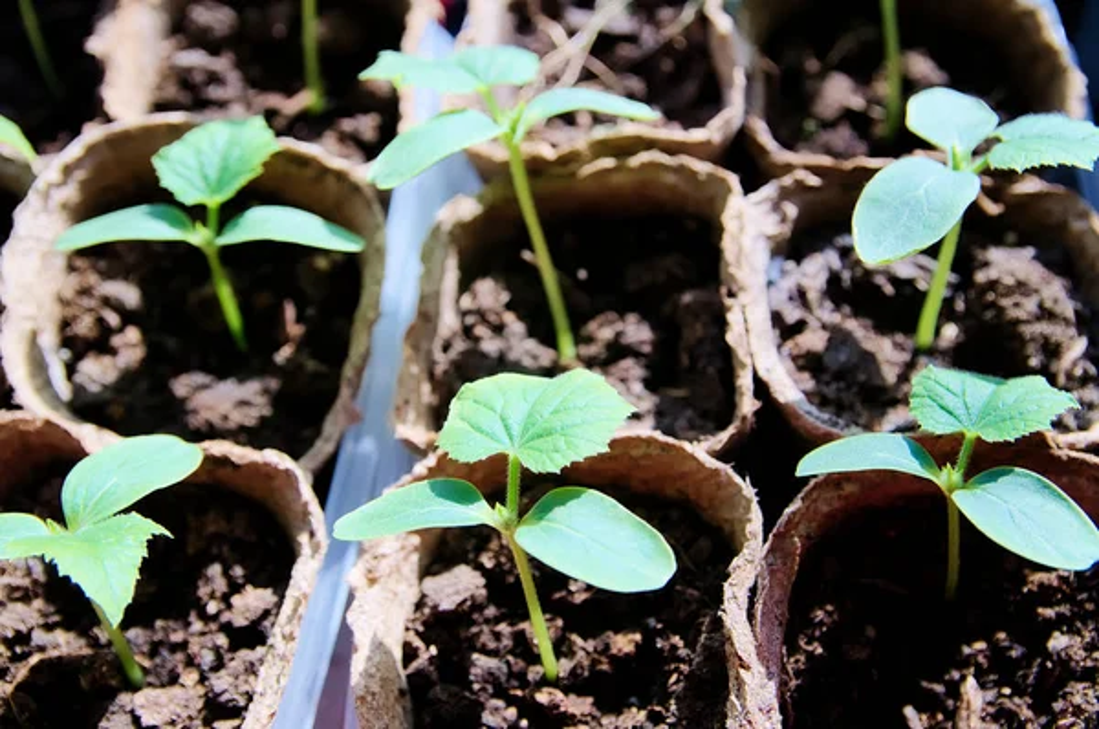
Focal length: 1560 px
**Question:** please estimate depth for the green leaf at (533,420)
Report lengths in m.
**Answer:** Its depth is about 0.300 m.

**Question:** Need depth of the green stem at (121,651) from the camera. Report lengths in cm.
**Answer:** Estimated at 32.0 cm.

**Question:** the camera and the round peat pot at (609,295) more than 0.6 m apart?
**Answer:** no

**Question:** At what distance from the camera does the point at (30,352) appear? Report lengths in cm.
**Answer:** Roughly 36.5 cm.

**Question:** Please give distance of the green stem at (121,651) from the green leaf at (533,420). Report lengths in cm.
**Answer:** Approximately 9.9 cm.

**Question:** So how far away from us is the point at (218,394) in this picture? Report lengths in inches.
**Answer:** It's roughly 14.7 in from the lens.

